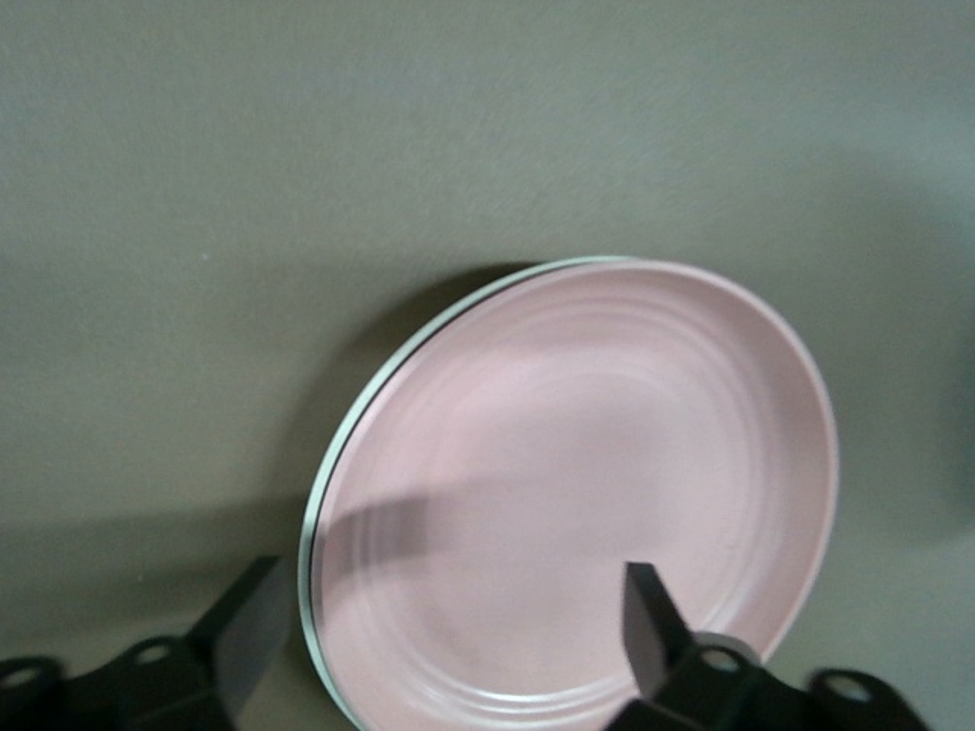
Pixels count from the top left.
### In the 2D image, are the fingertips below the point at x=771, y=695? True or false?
false

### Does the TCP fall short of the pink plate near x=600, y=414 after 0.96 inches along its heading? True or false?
true

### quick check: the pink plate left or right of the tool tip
right

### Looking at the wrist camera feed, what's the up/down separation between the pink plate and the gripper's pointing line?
1.7 inches up

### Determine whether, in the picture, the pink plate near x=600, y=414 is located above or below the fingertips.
above

